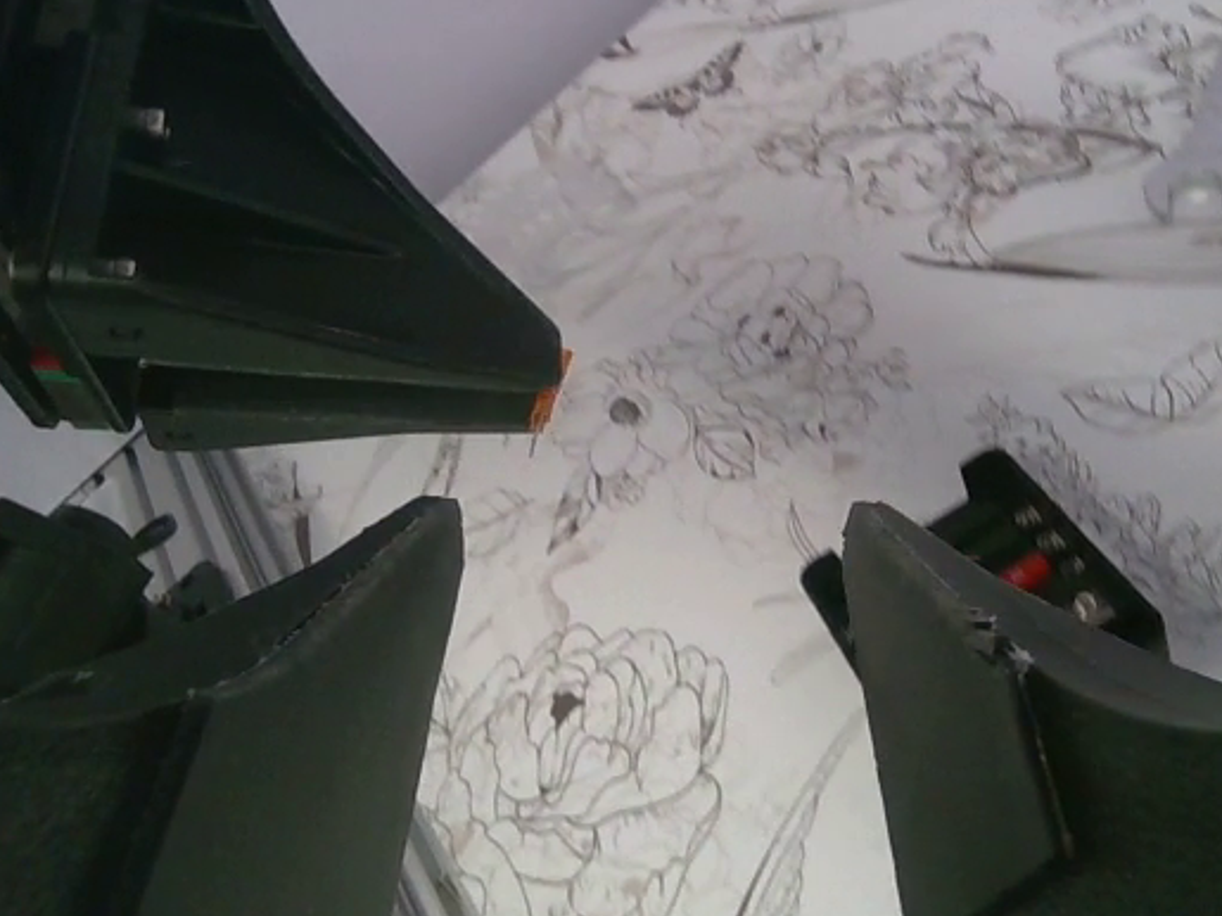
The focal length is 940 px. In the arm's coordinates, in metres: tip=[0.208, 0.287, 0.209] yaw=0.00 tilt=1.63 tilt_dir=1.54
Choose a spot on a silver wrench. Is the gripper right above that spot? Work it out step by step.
Silver wrench: pixel (1204, 179)
Where the gripper would land: (946, 883)
Error right in the image ≈ 0.166 m
Error up in the image ≈ 0.255 m
Image right, in the arm's axes = (cos(yaw), sin(yaw)) = (cos(0.00), sin(0.00)) = (1.000, 0.000)
Image up, in the arm's axes = (-sin(yaw), cos(yaw)) = (0.000, 1.000)
Move = error right * image right + error up * image up = 0.166 * (1.000, 0.000) + 0.255 * (0.000, 1.000) = (0.166, 0.255) m
Target = tip + move = (0.208, 0.287) + (0.166, 0.255) = (0.374, 0.542) m
Distance to move = sqrt(0.166^2 + 0.255^2) = 0.304 m
Lined up (within 0.02 m)? 0.304 >= 0.02, so no
